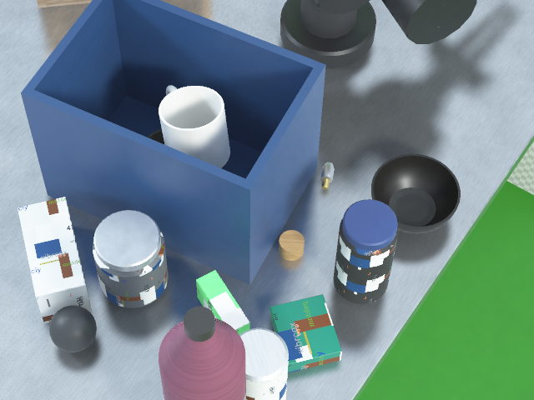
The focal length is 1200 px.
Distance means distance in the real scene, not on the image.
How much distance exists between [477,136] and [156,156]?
50.1 cm

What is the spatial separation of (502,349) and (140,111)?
1020 mm

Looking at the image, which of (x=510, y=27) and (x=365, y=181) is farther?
(x=510, y=27)

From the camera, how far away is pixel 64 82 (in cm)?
146.7

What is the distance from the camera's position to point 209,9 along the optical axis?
1759mm

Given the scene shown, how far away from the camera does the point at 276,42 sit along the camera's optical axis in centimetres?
172.7

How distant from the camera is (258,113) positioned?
5.090 feet

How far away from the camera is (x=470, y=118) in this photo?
1.657m

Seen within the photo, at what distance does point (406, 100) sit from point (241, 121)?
0.249 meters

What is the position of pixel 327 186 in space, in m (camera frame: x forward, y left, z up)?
(1.580, -0.080, 0.018)

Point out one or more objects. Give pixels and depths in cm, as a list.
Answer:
- jar (365,251): 139.0 cm
- bottle (203,359): 115.8 cm

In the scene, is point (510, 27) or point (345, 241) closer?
point (345, 241)

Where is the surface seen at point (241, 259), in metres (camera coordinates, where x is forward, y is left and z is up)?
(1.468, 0.031, -0.073)

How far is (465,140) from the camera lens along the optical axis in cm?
163.7

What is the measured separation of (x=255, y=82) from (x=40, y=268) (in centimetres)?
35.1

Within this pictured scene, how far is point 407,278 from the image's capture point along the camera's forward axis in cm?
151.9

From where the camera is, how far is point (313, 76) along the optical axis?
1414 mm

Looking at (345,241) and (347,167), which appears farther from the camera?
(347,167)
